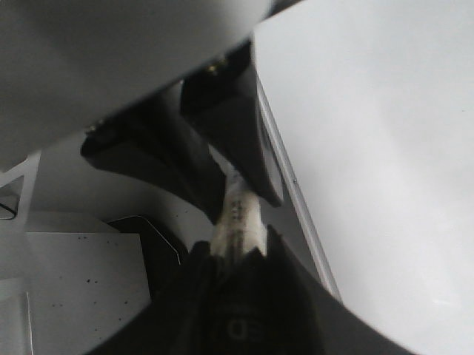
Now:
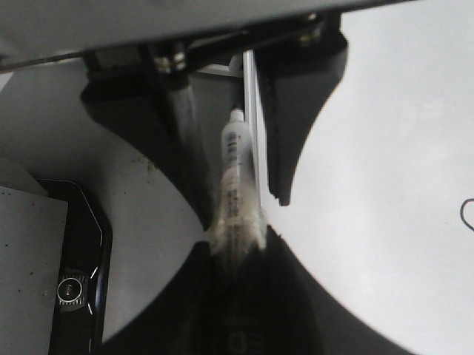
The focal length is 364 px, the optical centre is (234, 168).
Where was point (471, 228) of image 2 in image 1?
out of view
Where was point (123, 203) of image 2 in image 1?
[188, 221]
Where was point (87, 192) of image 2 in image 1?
[153, 221]
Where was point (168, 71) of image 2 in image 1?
moved
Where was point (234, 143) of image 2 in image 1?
moved
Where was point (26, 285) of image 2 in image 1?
[124, 313]
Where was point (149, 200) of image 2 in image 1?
hidden
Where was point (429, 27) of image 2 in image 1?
out of view
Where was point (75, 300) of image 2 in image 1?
hidden
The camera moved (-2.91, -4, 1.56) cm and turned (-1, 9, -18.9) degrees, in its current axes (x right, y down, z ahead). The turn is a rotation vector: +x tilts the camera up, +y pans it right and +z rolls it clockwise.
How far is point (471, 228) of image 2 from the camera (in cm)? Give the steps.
Match in image 1: out of view, so can't triangulate
Depth by eye ≈ 27.7 cm
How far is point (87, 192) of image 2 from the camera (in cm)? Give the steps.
Match in image 1: (153, 221)
Lens distortion: small
With the camera's turn undone = (153, 221) rotated by (1, -9, 18.9) degrees = (79, 177)
Parallax in y = 177 − 192 = -15 px
Pixels from centre = 177 − 168 = 9 px
Depth = (focal length × move down − pixels from centre × move ahead) ÷ parallax = (364 × (-4) − 9 × 1.56) ÷ (-15) = (-1456 − 14.04) ÷ (-15) = -1470.04 ÷ (-15) = 98.0 cm
